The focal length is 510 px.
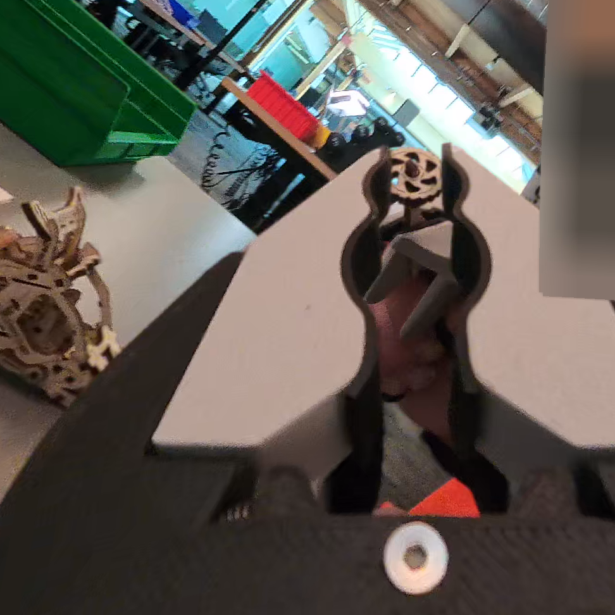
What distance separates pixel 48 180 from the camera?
48.6cm

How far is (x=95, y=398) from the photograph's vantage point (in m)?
0.080

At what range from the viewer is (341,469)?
0.316 m

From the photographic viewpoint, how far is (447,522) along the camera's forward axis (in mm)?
55

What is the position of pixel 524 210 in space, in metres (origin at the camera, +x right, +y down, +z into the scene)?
(0.045, -0.020, 0.096)

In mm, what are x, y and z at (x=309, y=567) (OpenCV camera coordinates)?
(2, 23, 56)

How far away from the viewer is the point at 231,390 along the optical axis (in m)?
0.077

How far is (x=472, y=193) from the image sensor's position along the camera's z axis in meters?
0.102

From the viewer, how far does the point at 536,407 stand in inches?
2.59

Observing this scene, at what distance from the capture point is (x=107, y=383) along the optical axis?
0.268 ft

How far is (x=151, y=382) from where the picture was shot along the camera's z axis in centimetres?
8.0
